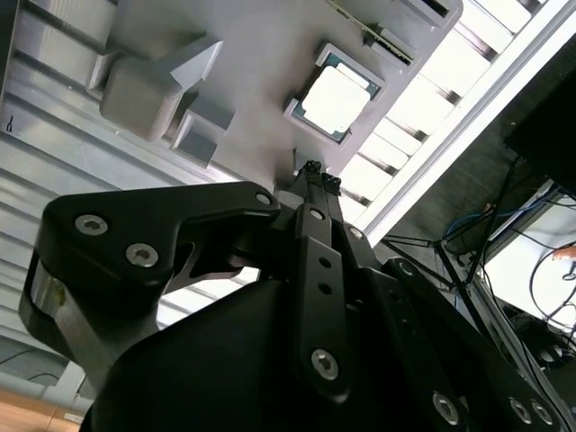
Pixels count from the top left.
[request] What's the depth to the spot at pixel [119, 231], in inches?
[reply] 3.0
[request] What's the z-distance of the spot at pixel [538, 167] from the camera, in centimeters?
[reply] 101.7
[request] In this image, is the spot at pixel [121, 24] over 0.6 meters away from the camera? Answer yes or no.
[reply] No
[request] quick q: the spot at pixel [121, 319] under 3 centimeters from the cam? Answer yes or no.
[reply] No
